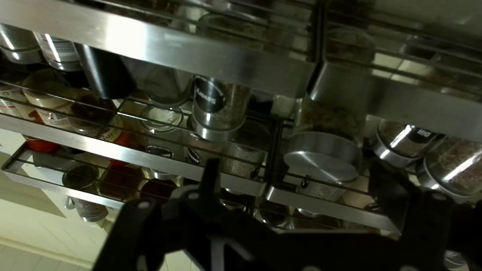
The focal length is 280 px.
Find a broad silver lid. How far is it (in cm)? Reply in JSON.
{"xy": [322, 154], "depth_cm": 14.7}
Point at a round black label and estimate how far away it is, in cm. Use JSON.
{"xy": [208, 95], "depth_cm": 18.6}
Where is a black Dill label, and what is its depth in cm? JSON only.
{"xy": [420, 135], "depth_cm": 20.2}
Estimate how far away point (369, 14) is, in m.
0.195
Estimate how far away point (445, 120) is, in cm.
14.8
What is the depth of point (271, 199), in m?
0.247
